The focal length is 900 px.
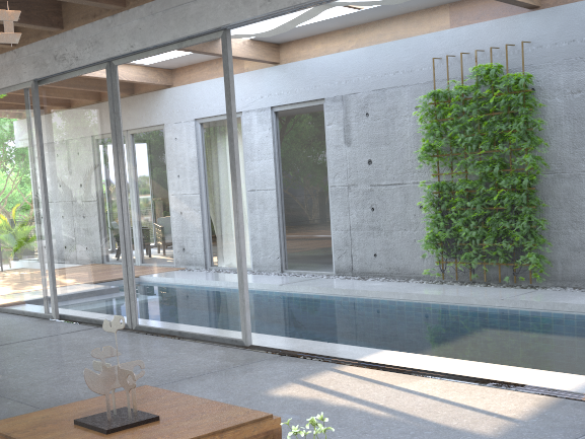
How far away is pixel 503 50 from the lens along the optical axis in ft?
34.7

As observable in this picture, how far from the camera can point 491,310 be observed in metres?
9.40

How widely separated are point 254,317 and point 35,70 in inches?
144

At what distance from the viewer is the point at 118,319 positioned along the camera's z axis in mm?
4171

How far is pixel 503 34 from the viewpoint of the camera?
10569 mm

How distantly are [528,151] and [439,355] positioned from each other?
379 cm

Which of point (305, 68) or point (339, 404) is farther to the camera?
point (305, 68)

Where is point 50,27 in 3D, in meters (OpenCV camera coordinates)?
(-2.49, -1.97, 9.22)

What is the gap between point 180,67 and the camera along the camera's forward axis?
8.21 meters

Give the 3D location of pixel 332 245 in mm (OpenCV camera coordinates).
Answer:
(553, 377, 12802)

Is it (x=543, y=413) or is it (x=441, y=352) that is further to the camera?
(x=441, y=352)

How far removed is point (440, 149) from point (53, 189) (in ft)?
15.2

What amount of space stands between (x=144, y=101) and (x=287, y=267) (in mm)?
5413

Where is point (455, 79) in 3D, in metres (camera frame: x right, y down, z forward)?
(1.94, -1.66, 11.08)

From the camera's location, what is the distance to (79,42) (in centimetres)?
915

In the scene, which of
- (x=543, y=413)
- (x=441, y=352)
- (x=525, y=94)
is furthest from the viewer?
(x=525, y=94)

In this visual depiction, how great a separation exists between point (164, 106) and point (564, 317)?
14.0ft

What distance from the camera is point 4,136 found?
10.7 metres

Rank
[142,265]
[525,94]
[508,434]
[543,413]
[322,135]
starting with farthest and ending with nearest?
1. [322,135]
2. [525,94]
3. [142,265]
4. [543,413]
5. [508,434]

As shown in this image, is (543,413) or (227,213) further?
(227,213)

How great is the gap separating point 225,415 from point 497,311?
5621mm

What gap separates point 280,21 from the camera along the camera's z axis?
37.3ft

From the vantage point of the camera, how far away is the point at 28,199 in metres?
10.4
